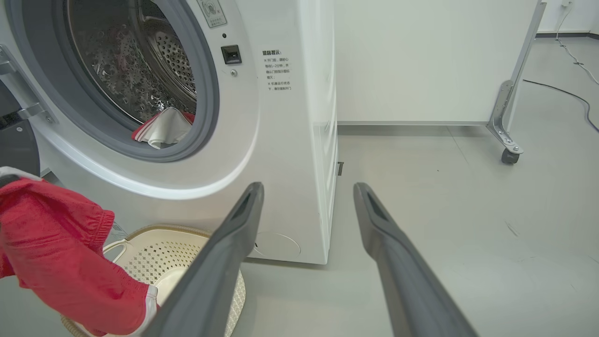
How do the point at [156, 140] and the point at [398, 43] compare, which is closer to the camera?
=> the point at [156, 140]
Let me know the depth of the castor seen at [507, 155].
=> 75.1 centimeters
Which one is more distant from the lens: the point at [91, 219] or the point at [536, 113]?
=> the point at [536, 113]
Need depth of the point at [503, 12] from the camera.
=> 65.4 centimeters
